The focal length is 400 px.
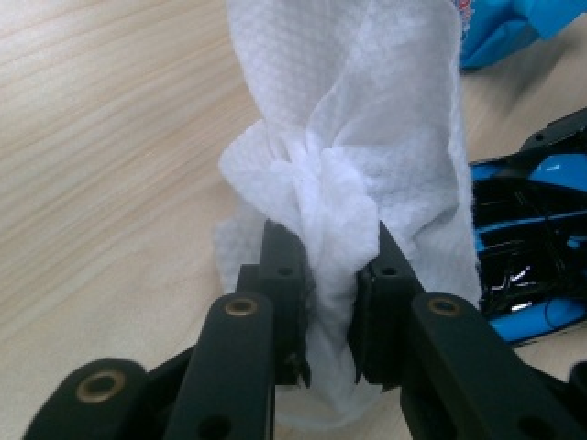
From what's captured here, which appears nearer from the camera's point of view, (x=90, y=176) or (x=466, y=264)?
(x=466, y=264)

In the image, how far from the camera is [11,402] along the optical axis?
0.331ft

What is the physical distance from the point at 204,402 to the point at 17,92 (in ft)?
0.503

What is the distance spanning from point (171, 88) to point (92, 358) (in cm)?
10.9

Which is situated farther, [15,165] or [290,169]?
[15,165]

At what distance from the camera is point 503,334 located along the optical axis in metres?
0.115

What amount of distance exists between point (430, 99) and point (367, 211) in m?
0.038

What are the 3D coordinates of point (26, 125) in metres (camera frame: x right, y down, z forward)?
(-0.097, -0.034, 0.141)

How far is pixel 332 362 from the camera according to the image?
0.083m

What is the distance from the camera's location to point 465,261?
3.67 inches

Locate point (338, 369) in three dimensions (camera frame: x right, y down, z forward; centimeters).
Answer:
(0.9, 3.1, 8.3)

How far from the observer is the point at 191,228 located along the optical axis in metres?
0.136

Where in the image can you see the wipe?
(353, 156)

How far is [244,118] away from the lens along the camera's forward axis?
166mm

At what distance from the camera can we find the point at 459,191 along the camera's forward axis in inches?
3.94

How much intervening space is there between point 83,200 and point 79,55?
0.233 feet

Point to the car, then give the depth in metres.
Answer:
(554, 239), 0.123 metres

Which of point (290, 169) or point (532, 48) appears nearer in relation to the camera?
point (290, 169)

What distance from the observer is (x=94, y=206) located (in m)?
0.132
